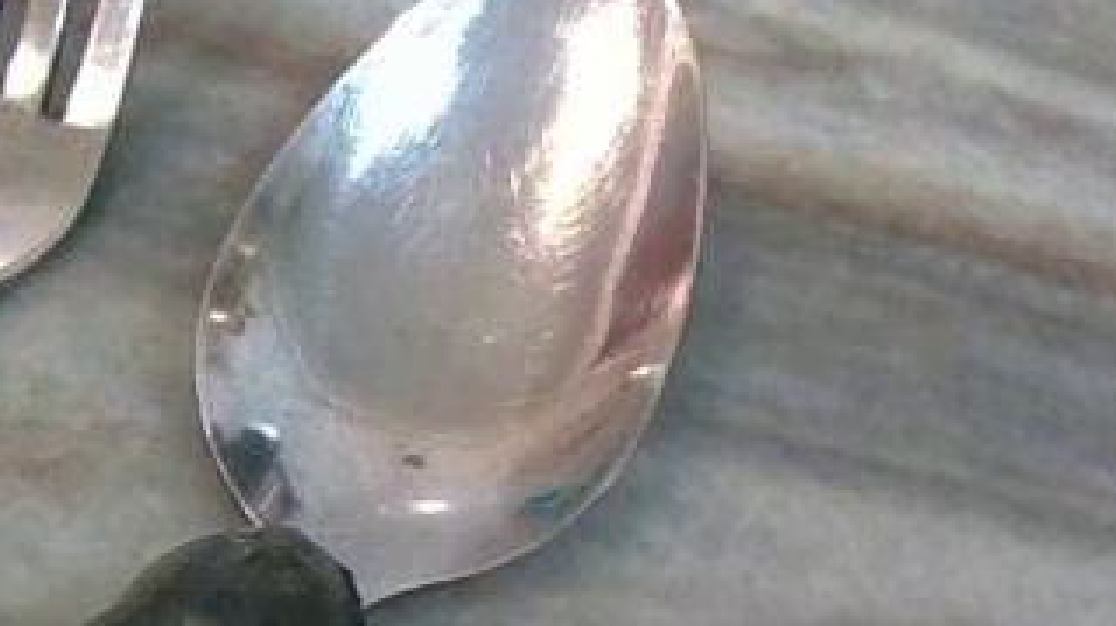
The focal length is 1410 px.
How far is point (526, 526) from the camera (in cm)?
11.8
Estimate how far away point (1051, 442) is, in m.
0.142
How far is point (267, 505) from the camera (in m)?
0.113
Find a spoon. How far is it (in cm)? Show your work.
Pixel: (463, 267)
Edge pixels: (297, 130), (660, 393)
Size in pixels = √((660 - 297)² + (393 - 130)²) = 448 px
Physical size ≈ 4.0 cm
Depth = focal length × physical size / size in pixels = 1410 × 4.0 / 448 = 12.6 cm
